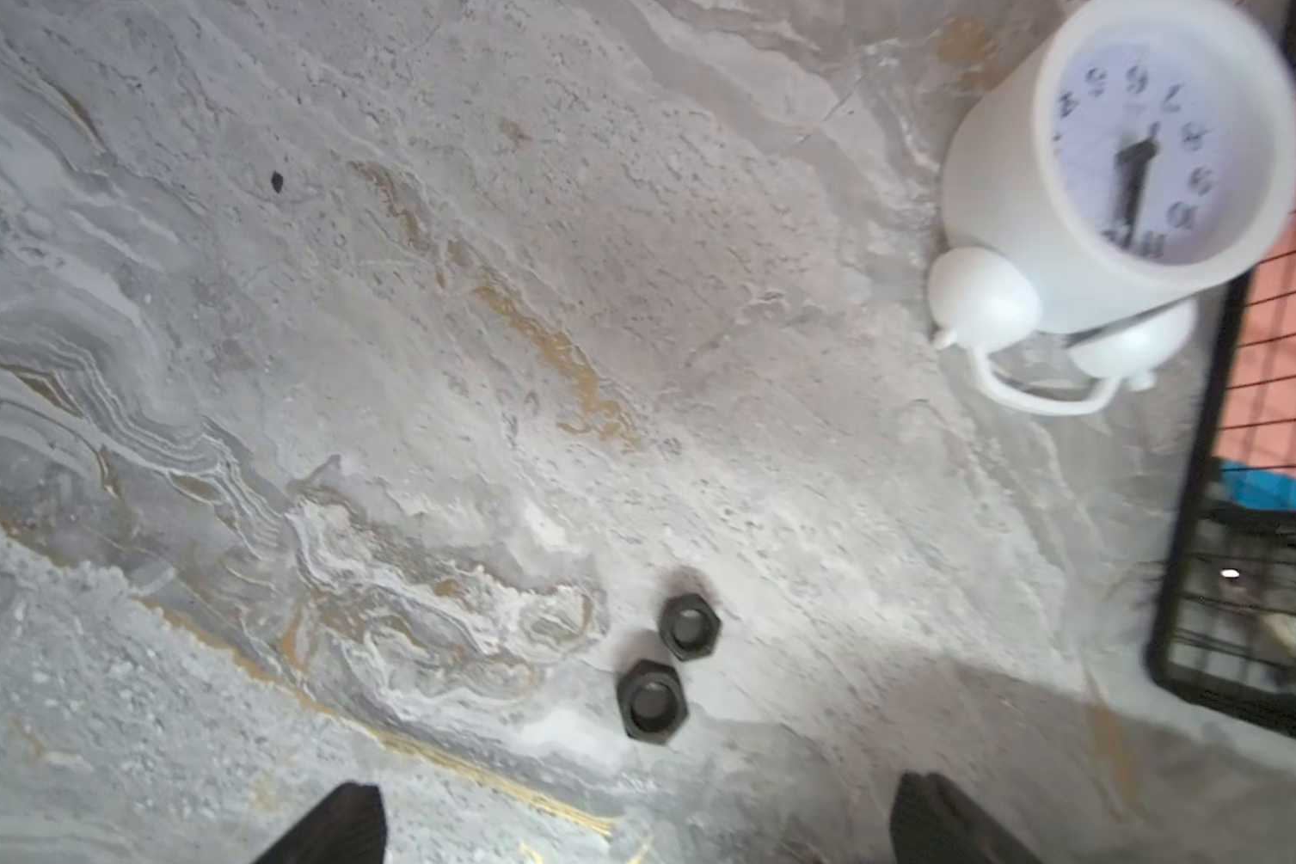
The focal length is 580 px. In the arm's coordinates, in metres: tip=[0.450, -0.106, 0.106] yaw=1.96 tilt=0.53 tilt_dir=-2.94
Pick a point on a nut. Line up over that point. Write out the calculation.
Nut: pixel (651, 689)
Spot straight below the gripper: (609, 653)
Error right in the picture ≈ 0.012 m
Error up in the picture ≈ -0.009 m
Picture right, in the arm's axes = (cos(yaw), sin(yaw)) = (cos(1.96), sin(1.96)) = (-0.379, 0.925)
Picture up, in the arm's axes = (-sin(yaw), cos(yaw)) = (-0.925, -0.379)
Move = error right · picture right + error up · picture up = 0.012 · (-0.379, 0.925) + (-0.009) · (-0.925, -0.379) = (0.004, 0.015) m
Target = tip + move = (0.450, -0.106) + (0.004, 0.015) = (0.454, -0.091) m
Length of the move = √(0.004² + 0.015²) = 0.016 m
Lined up before moving (within 0.02 m)? 0.016 < 0.02, so yes
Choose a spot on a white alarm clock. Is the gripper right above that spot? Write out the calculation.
White alarm clock: pixel (1121, 173)
Spot straight below the gripper: (609, 653)
Error right in the picture ≈ 0.154 m
Error up in the picture ≈ 0.138 m
Picture right, in the arm's axes = (cos(yaw), sin(yaw)) = (cos(1.96), sin(1.96)) = (-0.379, 0.925)
Picture up, in the arm's axes = (-sin(yaw), cos(yaw)) = (-0.925, -0.379)
Move = error right · picture right + error up · picture up = 0.154 · (-0.379, 0.925) + 0.138 · (-0.925, -0.379) = (-0.186, 0.090) m
Target = tip + move = (0.450, -0.106) + (-0.186, 0.090) = (0.264, -0.016) m
Length of the move = √((-0.186)² + 0.090²) = 0.207 m
Lined up (within 0.02 m)? 0.207 ≥ 0.02, so no
